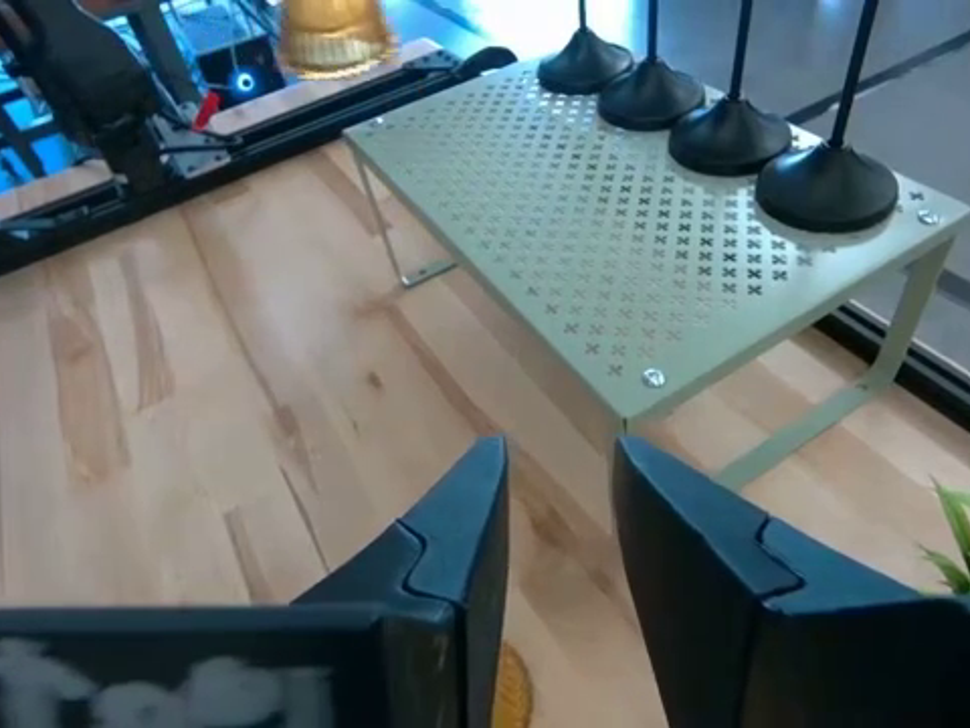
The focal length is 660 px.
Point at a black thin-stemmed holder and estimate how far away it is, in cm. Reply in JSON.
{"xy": [827, 191], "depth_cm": 31.6}
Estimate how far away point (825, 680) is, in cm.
5.0
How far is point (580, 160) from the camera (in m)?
0.392
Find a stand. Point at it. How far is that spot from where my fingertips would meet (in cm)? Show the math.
Where the fingertips would meet: pixel (570, 476), depth: about 10.9 cm
Stand: pixel (651, 94), depth: about 40.4 cm
Forward = object depth - fingertip depth = 40.4 - 10.9 = 29.5 cm
Right of the fingertips: about 7.9 cm
Down from the fingertips: about -18.4 cm
Distance = sqrt(forward^2 + right^2 + down^2) = sqrt(29.5^2 + 7.9^2 + (-18.4)^2) = 35.7 cm
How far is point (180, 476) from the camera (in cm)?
44.3
